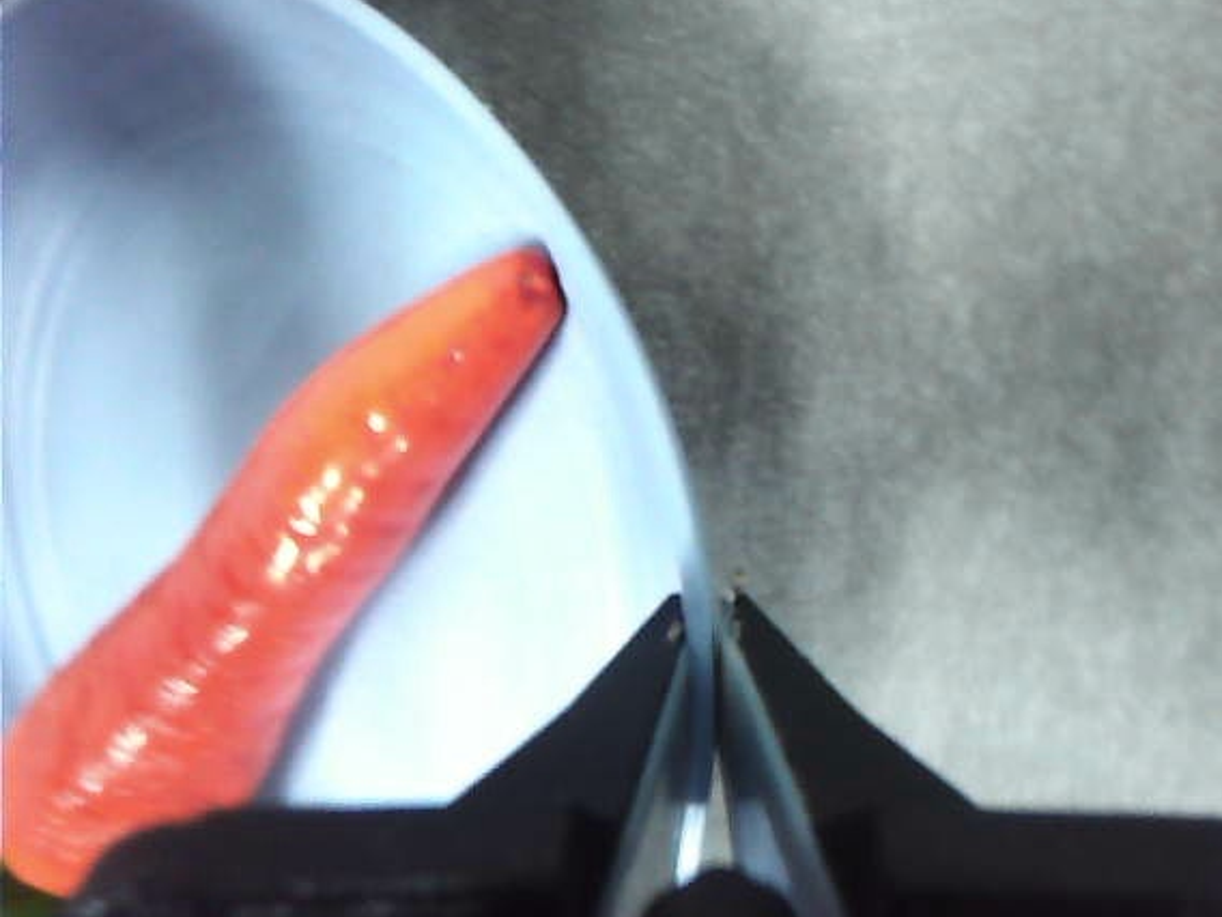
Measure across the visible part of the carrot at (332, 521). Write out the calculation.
True span ~ 14.1 cm
Endpoints: (28, 881), (550, 265)
Apparent span = sqrt((550 - 28)**2 + (881 - 265)**2) = 807 px
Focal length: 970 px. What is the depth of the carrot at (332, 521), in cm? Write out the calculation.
Distance = focal length * true span / apparent span = 970 * 14.1 / 807 = 16.9 cm
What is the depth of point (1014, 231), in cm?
14.9
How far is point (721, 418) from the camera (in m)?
0.171
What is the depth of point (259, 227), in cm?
17.3
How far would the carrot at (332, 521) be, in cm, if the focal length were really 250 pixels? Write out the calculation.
Distance = focal length * true span / apparent span = 250 * 14.1 / 807 = 4.4 cm
